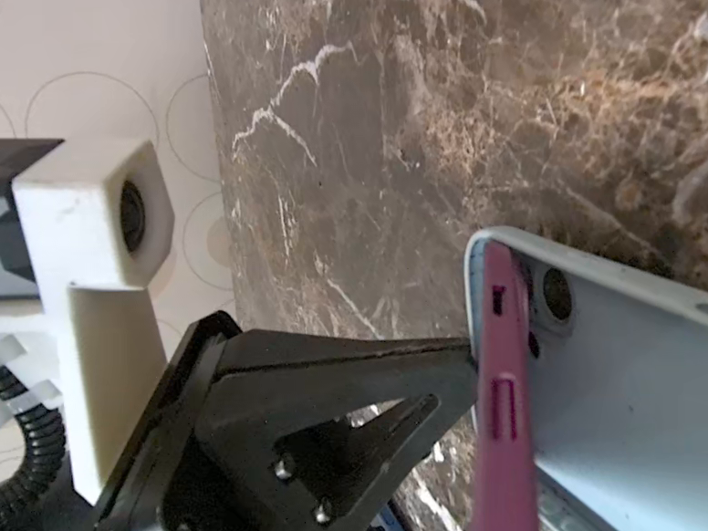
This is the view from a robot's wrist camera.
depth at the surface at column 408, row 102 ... 23 centimeters.
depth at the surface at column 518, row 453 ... 9 centimeters.
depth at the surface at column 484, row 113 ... 18 centimeters.
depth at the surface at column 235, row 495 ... 19 centimeters.
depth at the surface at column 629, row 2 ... 12 centimeters.
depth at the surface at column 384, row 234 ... 27 centimeters.
